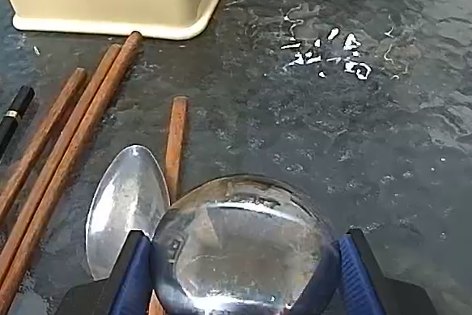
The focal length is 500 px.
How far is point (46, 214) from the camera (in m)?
0.194
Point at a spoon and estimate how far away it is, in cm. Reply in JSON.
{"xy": [129, 198], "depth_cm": 17.6}
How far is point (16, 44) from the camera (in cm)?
29.2
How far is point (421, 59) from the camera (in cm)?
25.7
